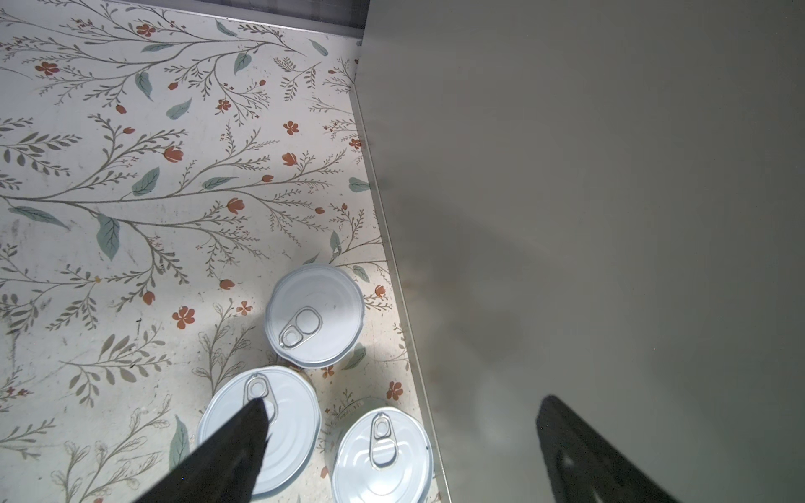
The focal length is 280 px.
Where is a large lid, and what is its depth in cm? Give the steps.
Position in the image: (384, 456)
Endpoints: (336, 454), (432, 454)
Size in pixels = 432 − 336 = 96 px
True size ≈ 7.2 cm
Depth = focal length × true size / size in pixels = 280 × 7.2 / 96 = 21.0 cm
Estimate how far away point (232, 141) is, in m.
0.299
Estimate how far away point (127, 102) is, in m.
0.277
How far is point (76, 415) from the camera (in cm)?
20.4
